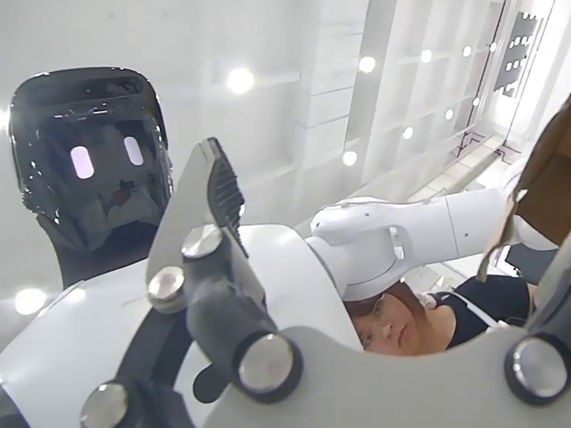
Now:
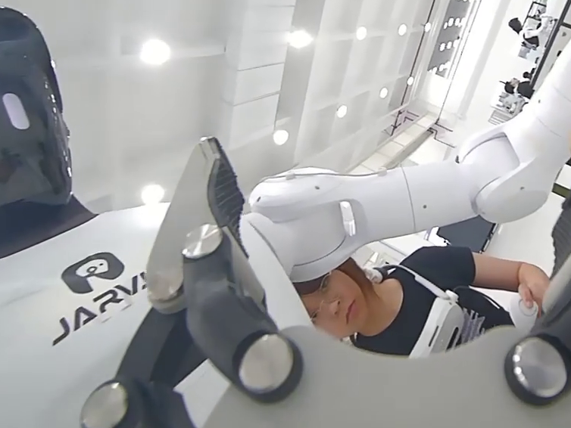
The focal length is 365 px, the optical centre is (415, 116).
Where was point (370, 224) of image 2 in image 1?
[416, 249]
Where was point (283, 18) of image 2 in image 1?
[352, 45]
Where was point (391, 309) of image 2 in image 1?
[443, 336]
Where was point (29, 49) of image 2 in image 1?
[144, 100]
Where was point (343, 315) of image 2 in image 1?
[395, 339]
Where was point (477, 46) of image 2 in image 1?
[546, 64]
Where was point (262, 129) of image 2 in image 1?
[333, 150]
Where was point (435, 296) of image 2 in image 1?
[486, 325]
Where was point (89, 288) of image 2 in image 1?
hidden
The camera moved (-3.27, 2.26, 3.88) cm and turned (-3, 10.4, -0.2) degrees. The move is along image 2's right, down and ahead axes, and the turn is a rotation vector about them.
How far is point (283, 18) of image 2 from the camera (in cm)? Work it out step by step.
Match in image 1: (352, 45)
Lens distortion: small
Without the rotation = (352, 45) rotated by (3, -10.4, 0.2) degrees = (280, 20)
Shift in x = 280 - 283 = -3 px, too small to triangulate
Depth ~ 445.7 cm
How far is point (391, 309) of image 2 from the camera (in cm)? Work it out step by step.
Match in image 1: (443, 336)
Lens distortion: too large to triangulate
Depth ~ 74.7 cm
